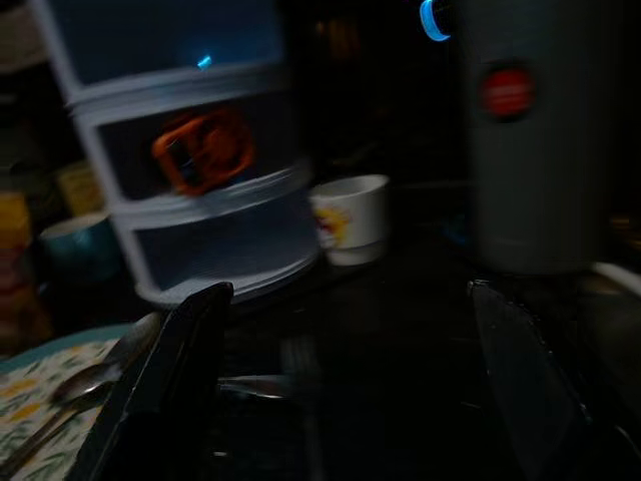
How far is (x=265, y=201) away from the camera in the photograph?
18.42 inches

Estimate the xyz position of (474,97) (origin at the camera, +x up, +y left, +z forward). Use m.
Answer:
(0.120, -0.135, 0.348)

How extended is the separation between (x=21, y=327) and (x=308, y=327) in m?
0.309

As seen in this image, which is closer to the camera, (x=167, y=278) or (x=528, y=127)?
(x=528, y=127)

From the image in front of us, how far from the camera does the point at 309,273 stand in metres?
0.475

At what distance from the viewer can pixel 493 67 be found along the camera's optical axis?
0.328m

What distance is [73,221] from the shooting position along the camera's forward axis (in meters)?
0.587

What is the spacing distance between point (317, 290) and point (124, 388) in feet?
1.181

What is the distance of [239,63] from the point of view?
0.393m

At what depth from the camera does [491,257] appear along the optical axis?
1.277 ft

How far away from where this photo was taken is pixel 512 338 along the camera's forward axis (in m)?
0.086

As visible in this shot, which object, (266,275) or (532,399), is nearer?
(532,399)

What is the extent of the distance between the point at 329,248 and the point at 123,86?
0.260 meters

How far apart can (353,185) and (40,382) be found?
1.185 ft

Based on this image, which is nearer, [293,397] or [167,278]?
[293,397]

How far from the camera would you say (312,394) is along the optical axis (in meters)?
0.271

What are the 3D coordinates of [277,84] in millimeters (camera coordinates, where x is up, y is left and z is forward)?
(161, 43, 431)

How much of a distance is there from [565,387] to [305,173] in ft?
1.403

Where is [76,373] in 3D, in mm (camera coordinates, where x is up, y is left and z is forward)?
(-113, 199, 332)

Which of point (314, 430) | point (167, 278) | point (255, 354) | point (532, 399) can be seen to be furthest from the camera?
point (167, 278)

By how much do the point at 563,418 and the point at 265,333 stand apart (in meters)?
0.313

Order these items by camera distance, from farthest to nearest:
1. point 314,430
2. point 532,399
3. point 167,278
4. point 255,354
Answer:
point 167,278 > point 255,354 > point 314,430 > point 532,399

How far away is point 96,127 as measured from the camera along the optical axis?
397mm
